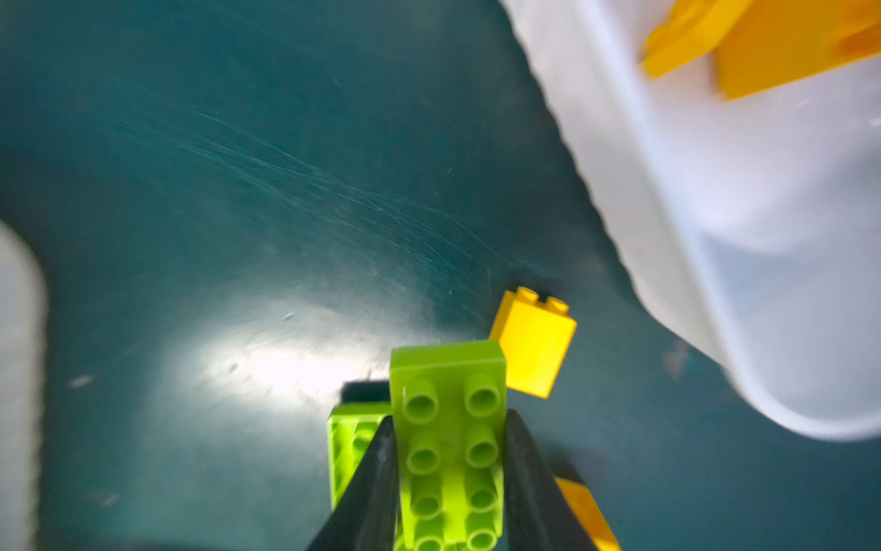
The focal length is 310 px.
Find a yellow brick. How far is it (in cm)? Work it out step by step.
Pixel: (533, 352)
Edge pixels: (512, 388), (543, 302)
Size in pixels = √((543 - 512)² + (388 - 302)²) = 91 px
Actual size ≈ 4.2 cm
Depth = focal length × actual size / size in pixels = 310 × 4.2 / 91 = 14.3 cm
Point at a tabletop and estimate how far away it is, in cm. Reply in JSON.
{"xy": [237, 190], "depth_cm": 13.9}
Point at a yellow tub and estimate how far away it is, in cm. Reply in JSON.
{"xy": [715, 215], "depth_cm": 15.4}
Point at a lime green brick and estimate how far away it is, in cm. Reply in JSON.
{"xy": [448, 376], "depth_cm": 8.1}
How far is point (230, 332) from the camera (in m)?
0.15
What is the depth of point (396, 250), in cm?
14.9
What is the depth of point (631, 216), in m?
0.12
